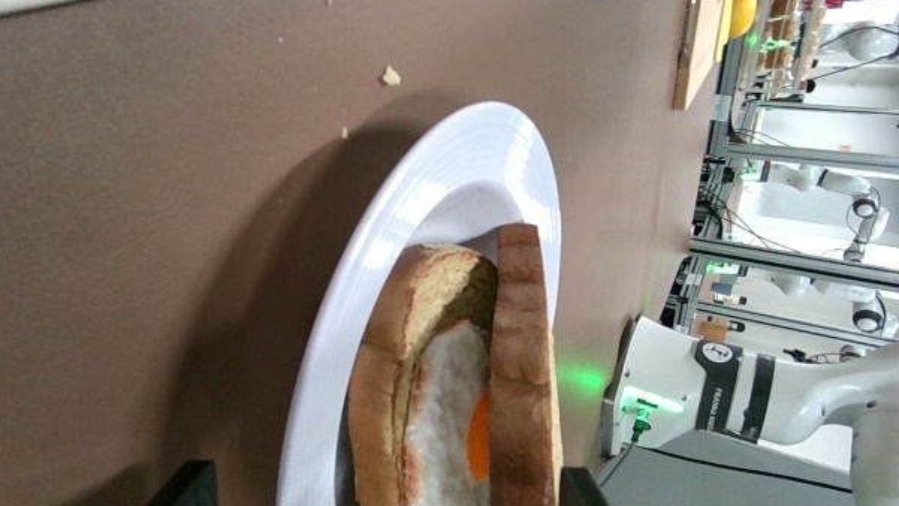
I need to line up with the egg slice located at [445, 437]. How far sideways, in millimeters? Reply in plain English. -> The left-right offset of the egg slice located at [445, 437] with respect to the end effector is 17 millimeters to the right.
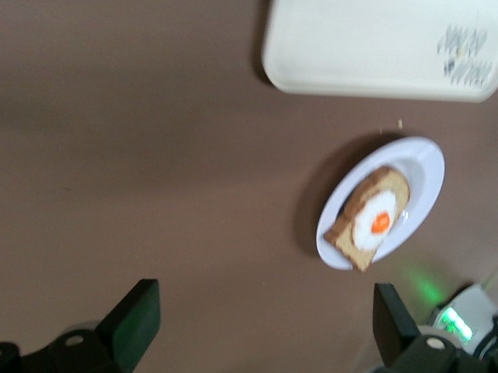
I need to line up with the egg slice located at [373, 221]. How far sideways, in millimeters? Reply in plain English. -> The left-right offset of the egg slice located at [373, 221] with respect to the end effector is 121 millimeters to the right.
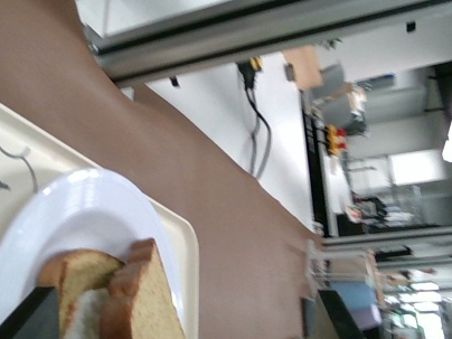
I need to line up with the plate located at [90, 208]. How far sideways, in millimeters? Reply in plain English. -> The left-right offset of the plate located at [90, 208] with respect to the end effector is 82 millimeters to the left.
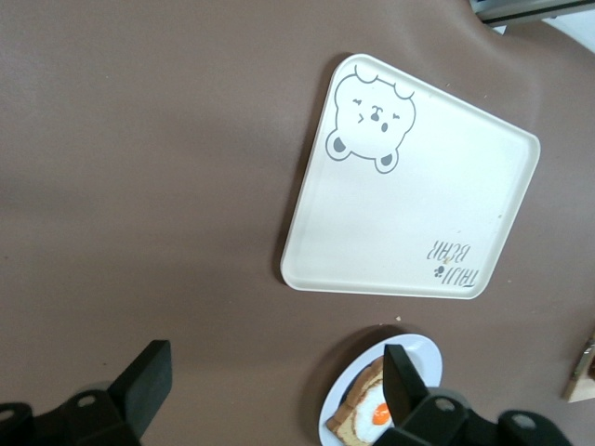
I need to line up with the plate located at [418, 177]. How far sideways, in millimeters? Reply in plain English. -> The left-right offset of the plate located at [418, 177] with respect to the end effector is 162 millimeters to the right.
